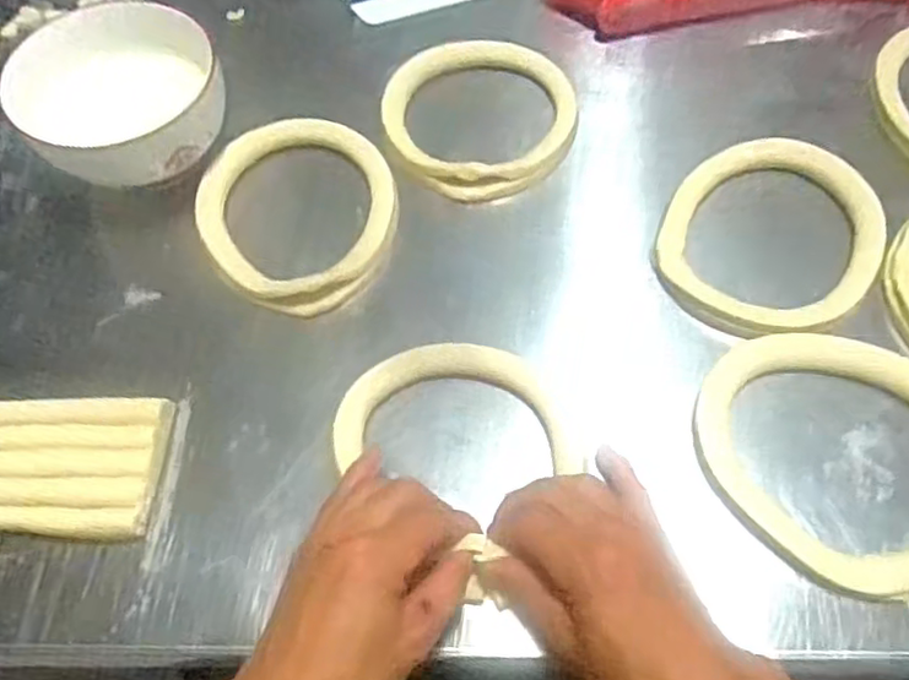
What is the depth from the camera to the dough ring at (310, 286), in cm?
56.1
